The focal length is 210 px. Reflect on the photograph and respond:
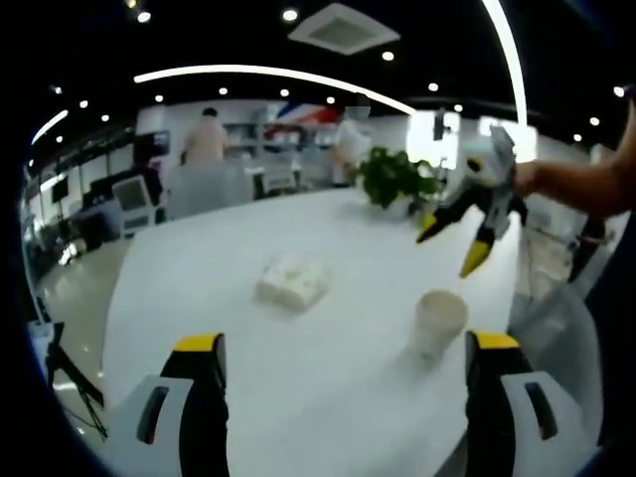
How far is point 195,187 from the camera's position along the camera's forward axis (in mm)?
863

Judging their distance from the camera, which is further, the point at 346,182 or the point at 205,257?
the point at 346,182

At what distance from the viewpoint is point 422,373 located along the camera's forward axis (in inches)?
9.94

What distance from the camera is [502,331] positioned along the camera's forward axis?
306 millimetres

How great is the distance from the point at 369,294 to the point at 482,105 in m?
5.330

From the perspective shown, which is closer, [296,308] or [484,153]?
[484,153]

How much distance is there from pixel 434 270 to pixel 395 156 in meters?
0.544

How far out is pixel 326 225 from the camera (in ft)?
2.601

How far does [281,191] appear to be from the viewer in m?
2.883

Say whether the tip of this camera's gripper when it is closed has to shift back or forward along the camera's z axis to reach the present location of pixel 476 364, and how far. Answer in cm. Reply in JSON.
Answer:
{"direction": "back", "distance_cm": 5.7}

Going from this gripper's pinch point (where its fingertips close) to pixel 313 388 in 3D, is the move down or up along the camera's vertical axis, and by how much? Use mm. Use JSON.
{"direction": "down", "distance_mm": 140}

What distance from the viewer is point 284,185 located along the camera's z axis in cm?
287.5

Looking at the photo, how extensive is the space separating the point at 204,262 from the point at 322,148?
17.791 ft

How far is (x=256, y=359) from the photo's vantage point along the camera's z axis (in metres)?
0.266

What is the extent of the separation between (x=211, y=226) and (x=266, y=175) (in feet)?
7.216

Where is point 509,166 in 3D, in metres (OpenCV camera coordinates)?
(0.227, -0.104, 0.201)

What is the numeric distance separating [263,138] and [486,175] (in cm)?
545.5

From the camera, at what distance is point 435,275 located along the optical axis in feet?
1.641

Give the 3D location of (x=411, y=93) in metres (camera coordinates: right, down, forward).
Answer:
(1.834, -3.819, 4.157)

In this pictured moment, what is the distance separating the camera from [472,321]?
1.129 feet

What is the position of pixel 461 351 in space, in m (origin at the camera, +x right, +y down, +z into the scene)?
(0.206, 0.181, 0.281)

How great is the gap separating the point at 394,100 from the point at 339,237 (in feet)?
18.497

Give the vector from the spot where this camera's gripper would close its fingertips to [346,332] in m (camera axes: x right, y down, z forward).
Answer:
(0.014, 0.096, 0.208)

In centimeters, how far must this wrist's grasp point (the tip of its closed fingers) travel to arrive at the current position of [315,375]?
18.7

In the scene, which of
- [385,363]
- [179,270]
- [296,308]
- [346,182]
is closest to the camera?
[385,363]

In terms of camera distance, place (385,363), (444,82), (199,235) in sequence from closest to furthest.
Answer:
(385,363) → (199,235) → (444,82)
